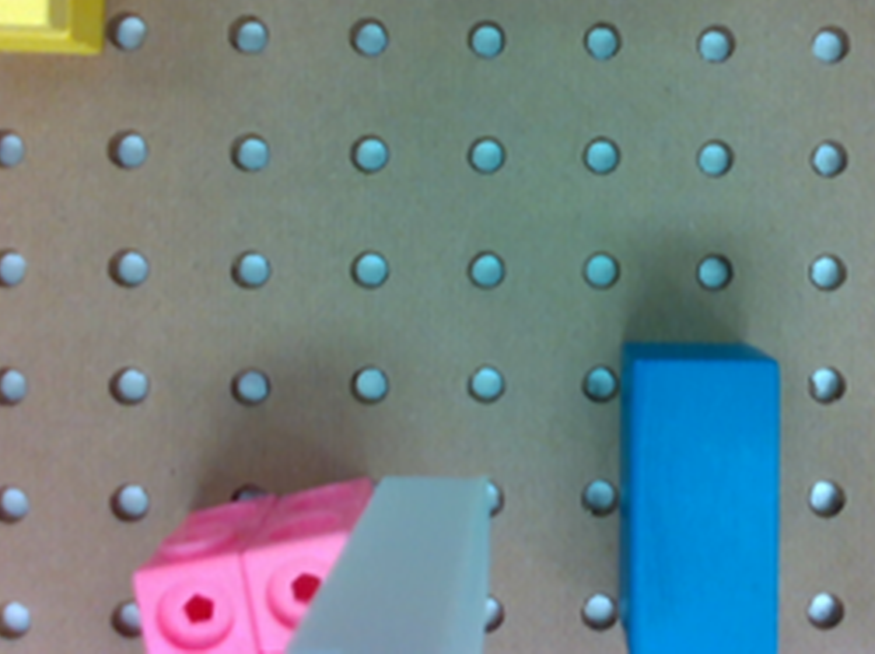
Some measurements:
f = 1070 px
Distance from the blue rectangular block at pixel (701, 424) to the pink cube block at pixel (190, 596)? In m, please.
Measured point to point, the pink cube block at pixel (190, 596) and the blue rectangular block at pixel (701, 424) are 0.097m apart.
